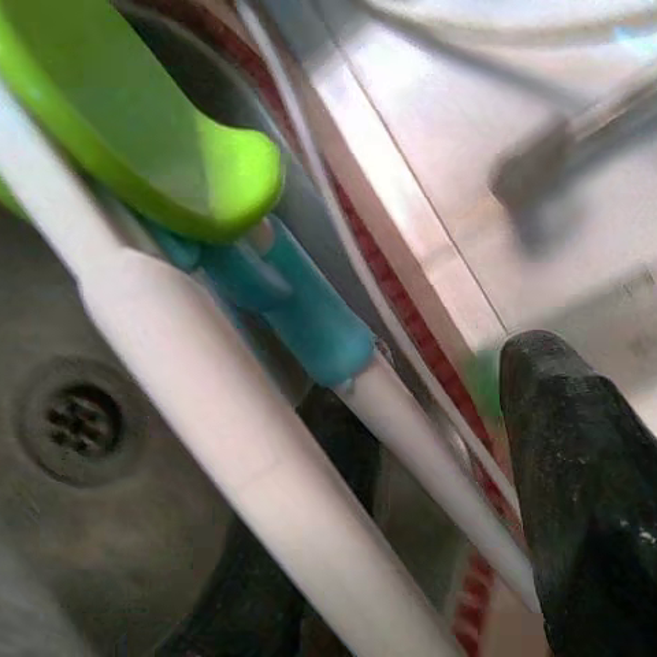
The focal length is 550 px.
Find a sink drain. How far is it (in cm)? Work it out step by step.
Location: (84, 411)
Edge pixels: (71, 484), (92, 361)
Size in pixels = √((92 − 71)² + (484 − 361)²) = 125 px
True size ≈ 8.3 cm
Distance from the camera = focal length × true size ÷ size in pixels = 550 × 8.3 ÷ 125 = 36.5 cm
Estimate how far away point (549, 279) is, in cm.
46.6
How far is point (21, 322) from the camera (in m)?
0.346
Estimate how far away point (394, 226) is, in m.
0.492
